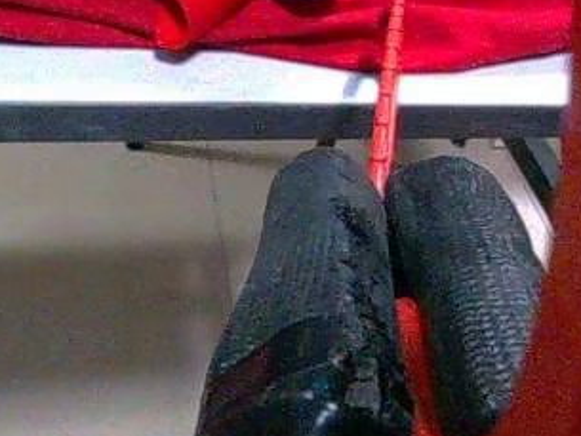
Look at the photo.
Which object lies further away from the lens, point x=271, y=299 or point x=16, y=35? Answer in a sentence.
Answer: Point x=16, y=35 is further.
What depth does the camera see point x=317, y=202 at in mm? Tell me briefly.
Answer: About 75 millimeters.
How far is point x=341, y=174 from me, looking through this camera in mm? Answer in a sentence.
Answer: That's 82 millimeters.
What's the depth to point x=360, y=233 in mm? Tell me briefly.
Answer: Approximately 71 millimeters.
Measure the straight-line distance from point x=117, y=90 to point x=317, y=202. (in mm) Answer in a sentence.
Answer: It comes to 152 millimeters.
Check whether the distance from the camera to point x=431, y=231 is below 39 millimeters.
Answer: Nope.
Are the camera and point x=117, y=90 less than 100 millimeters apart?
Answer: Nope.
